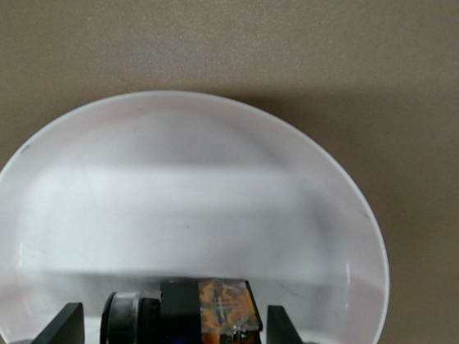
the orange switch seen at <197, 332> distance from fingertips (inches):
1.5
